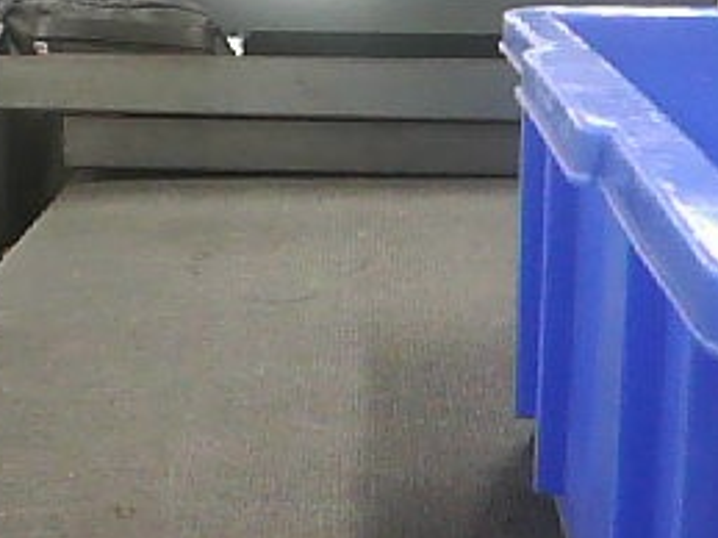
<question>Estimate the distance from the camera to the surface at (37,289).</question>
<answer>76.0 cm</answer>
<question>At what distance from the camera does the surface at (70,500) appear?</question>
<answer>50.9 cm</answer>
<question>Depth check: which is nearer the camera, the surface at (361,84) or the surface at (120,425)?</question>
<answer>the surface at (120,425)</answer>
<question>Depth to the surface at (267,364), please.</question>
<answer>63.9 cm</answer>
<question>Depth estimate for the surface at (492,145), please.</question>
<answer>97.0 cm</answer>
